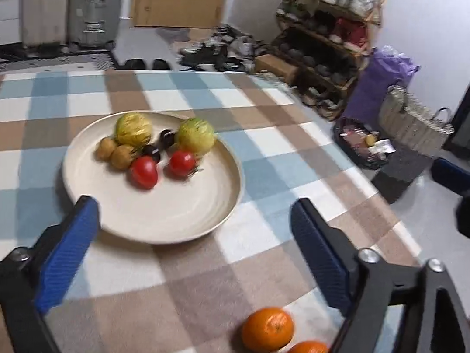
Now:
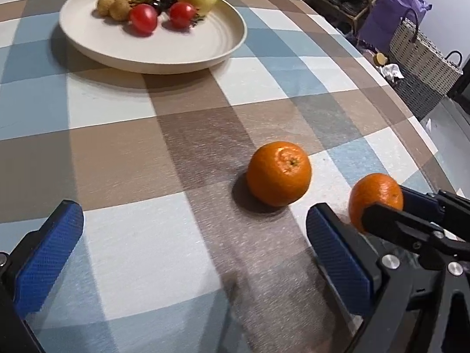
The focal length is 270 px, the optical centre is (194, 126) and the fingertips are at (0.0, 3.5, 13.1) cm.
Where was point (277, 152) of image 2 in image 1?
[266, 323]
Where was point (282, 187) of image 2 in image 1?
[271, 344]
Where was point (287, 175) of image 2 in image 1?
[274, 336]
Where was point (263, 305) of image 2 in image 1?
out of view
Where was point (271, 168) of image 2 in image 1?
[262, 334]
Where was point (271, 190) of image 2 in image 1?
[261, 347]
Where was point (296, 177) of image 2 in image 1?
[281, 337]
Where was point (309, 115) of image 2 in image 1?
[298, 258]
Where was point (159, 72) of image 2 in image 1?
[166, 243]
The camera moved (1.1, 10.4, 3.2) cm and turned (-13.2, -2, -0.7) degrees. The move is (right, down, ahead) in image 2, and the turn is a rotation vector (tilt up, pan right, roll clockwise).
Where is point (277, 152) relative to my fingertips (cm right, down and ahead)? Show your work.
Same point in image 1: (266, 323)
Lens distortion: too large to triangulate
Depth by eye ≈ 17.6 cm
Right of the camera ≈ 5.6 cm
Down from the camera ≈ 1.8 cm
From the fingertips = (right, down, depth) - fingertips = (5.6, 1.8, 17.6) - (0.0, 3.5, 13.1) = (5.6, -1.7, 4.5) cm
Would closing now pinch that exact spot? no
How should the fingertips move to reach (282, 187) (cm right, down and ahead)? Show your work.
Same point in image 1: (271, 344)
Lens distortion: too large to triangulate
Depth by eye ≈ 16.9 cm
Right of the camera ≈ 5.9 cm
Down from the camera ≈ 4.0 cm
From the fingertips = (right, down, depth) - fingertips = (5.9, 4.0, 16.9) - (0.0, 3.5, 13.1) = (5.9, 0.5, 3.8) cm
Would closing now pinch that exact spot? no
